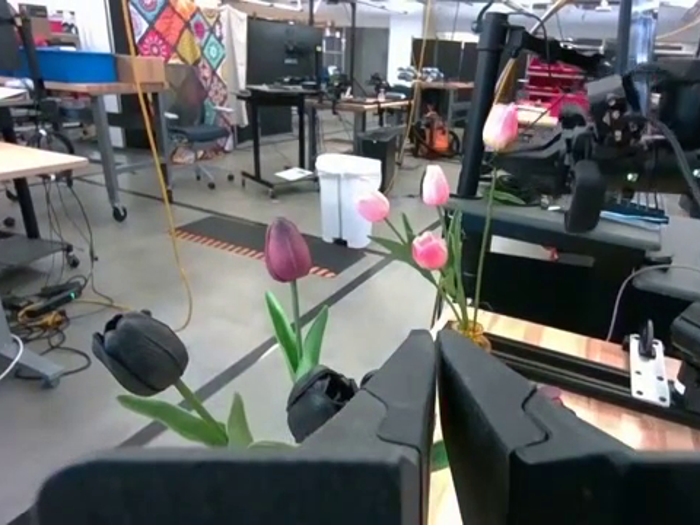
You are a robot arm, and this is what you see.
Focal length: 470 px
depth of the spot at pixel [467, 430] Maybe 7.6 cm.
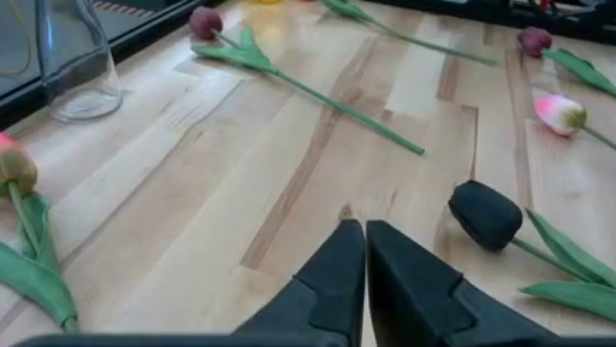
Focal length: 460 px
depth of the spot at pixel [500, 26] Maybe 64.7 cm.
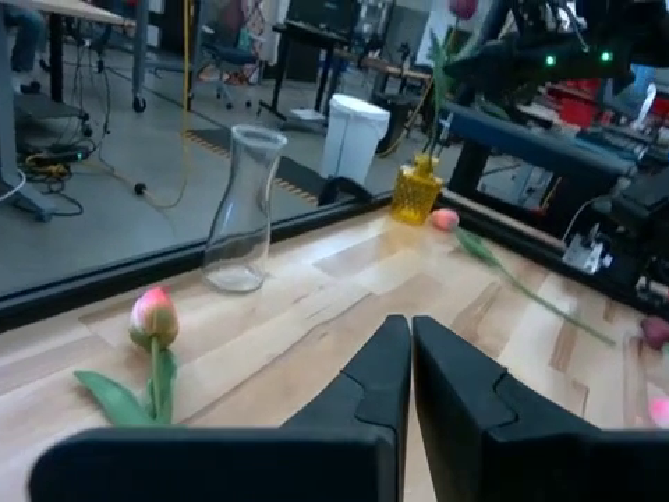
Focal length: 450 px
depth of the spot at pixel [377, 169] Maybe 407.3 cm.
